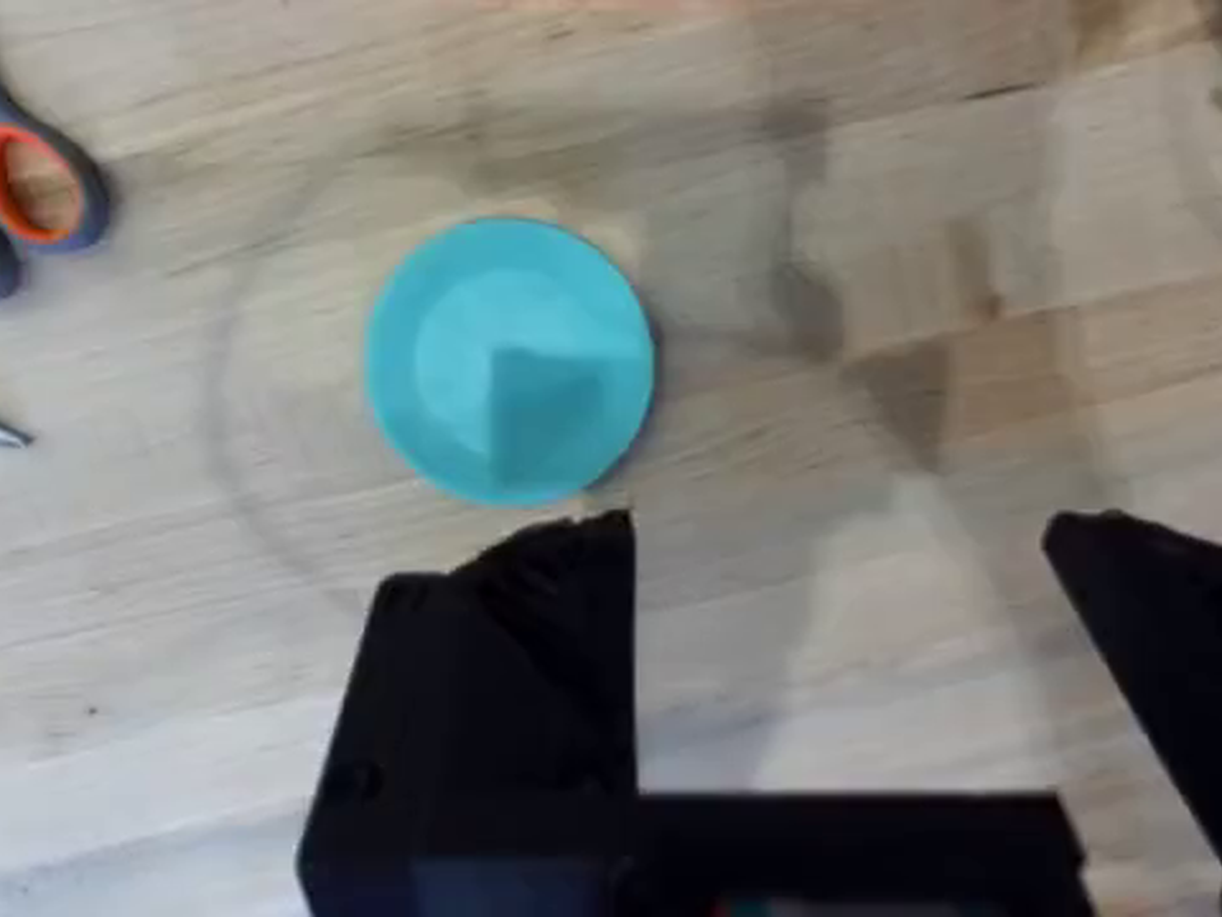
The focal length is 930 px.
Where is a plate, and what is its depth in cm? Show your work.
Position in the image: (510, 357)
Opposite edges: (365, 362), (653, 362)
Apparent span = 653 − 365 = 288 px
True span ≈ 11.4 cm
Depth = focal length × true span / apparent span = 930 × 11.4 / 288 = 36.8 cm
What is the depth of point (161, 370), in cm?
36.9
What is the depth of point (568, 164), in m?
0.36
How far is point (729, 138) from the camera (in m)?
0.37
